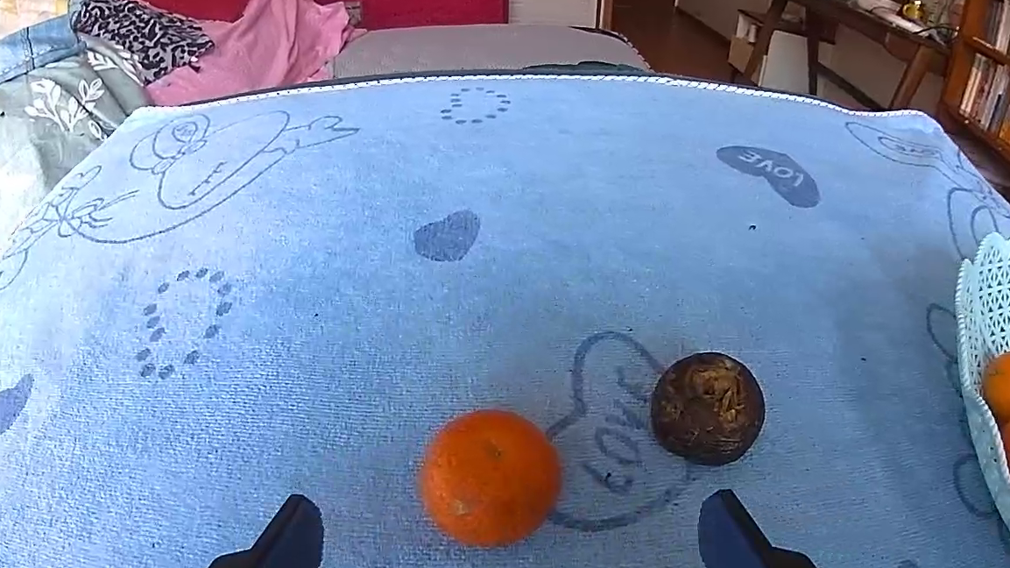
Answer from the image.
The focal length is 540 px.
camera frame: the location of the orange seen at (489, 475) relative to the blue towel seen at (250, 305), as left/right, up/down, forward/back distances? In centimetres, please. Count right and up and forward as positive. 10.7, -5.3, -7.5
Looking at this image, is the orange seen at (489, 475) too wide for a gripper whose fingers open to 1.8 centimeters? Reply YES or NO. YES.
